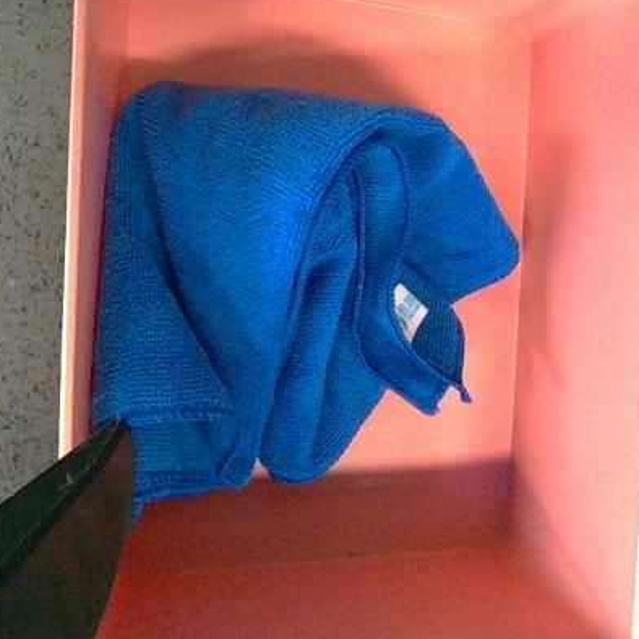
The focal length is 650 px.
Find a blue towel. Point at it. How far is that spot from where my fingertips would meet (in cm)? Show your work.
Where the fingertips would meet: at (390, 441), depth ≈ 10.0 cm
Blue towel: at (283, 297), depth ≈ 26.1 cm
Ahead = object depth - fingertip depth = 26.1 - 10.0 = 16.1 cm
Right of the fingertips ≈ -3.1 cm
Down from the fingertips ≈ -2.2 cm
Straight-line distance = √(ahead² + right² + down²) = √(16.1² + (-3.1)² + (-2.2)²) = 16.5 cm
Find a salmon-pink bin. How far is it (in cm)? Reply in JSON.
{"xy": [597, 224], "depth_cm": 29.9}
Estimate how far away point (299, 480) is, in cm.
31.4
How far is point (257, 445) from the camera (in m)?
0.282
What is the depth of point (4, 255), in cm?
29.5
